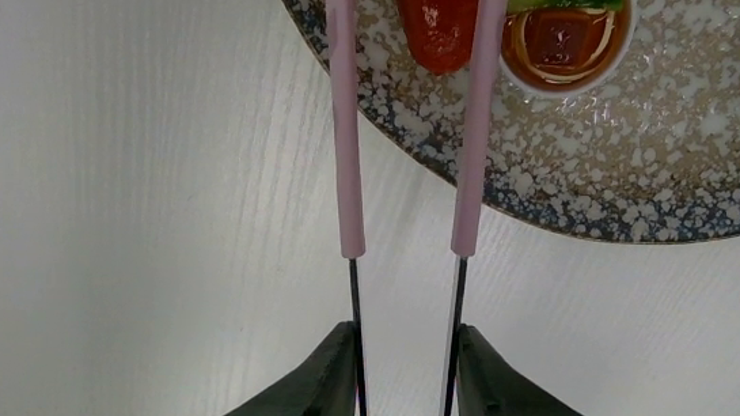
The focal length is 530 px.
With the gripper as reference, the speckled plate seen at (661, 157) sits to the right.
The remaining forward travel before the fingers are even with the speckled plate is 76 mm.
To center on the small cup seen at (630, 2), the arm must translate right.
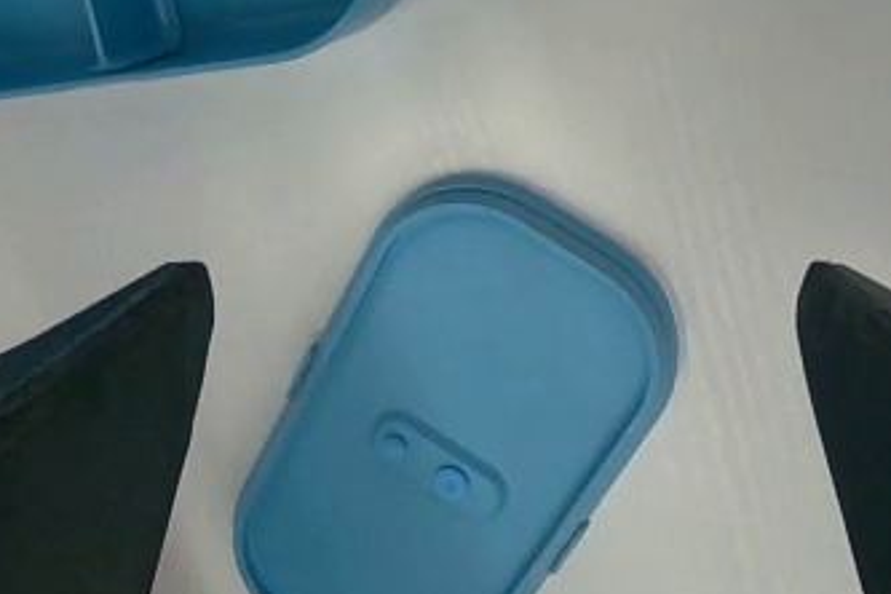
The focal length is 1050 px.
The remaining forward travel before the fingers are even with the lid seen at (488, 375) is 73 mm.
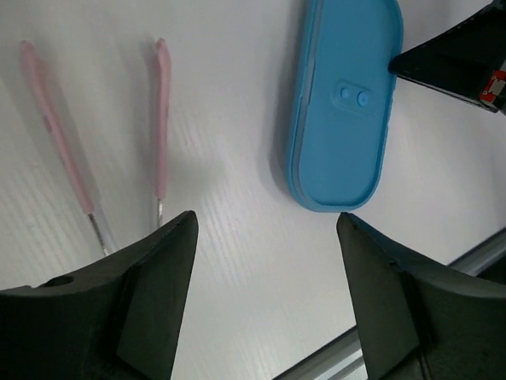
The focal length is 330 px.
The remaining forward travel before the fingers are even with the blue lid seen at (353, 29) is 183 mm.
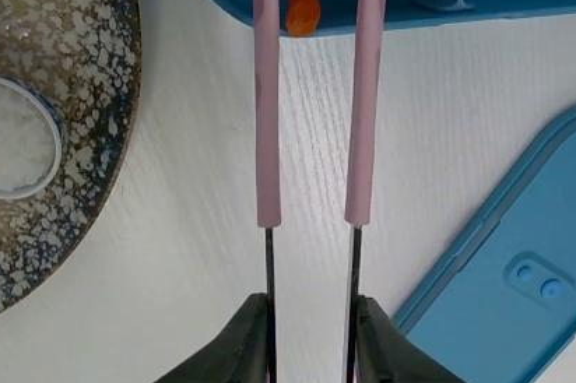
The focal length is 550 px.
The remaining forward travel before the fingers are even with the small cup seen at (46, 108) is 65 mm.
